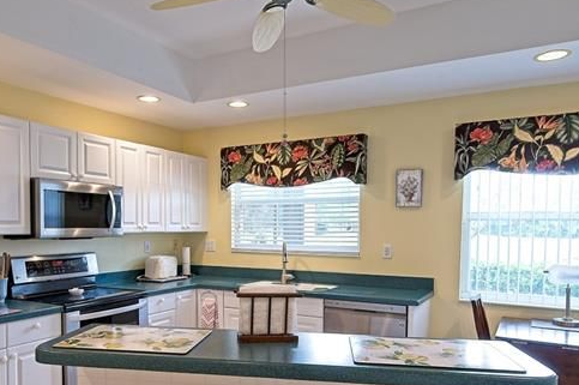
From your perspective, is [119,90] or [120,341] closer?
[120,341]

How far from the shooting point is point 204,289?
4.03 meters

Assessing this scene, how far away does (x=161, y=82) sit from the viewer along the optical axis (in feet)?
11.4

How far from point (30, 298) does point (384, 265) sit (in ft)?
9.17

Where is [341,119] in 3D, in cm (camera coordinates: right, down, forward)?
(42, -61, 432)

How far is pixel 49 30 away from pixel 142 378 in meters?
2.14

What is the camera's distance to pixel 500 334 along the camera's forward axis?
3.07 meters

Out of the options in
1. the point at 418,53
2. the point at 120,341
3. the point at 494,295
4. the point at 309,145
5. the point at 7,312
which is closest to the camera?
the point at 120,341

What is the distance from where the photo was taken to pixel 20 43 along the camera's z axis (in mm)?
2512

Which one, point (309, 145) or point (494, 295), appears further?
point (309, 145)

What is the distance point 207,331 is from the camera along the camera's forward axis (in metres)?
1.74

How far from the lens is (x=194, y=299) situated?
13.3ft

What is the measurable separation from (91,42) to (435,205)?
9.15 ft

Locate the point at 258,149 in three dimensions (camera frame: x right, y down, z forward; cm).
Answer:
(-33, -38, 454)

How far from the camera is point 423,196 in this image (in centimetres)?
396

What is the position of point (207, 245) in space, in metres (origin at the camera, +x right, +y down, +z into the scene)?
(-0.88, 0.57, 4.81)

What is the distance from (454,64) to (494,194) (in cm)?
116

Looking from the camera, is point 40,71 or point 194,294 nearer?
point 40,71

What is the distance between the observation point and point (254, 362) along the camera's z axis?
133 cm

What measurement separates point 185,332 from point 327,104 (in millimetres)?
2772

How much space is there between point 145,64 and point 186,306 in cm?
200

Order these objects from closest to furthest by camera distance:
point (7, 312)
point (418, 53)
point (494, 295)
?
point (7, 312), point (418, 53), point (494, 295)

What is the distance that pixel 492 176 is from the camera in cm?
378
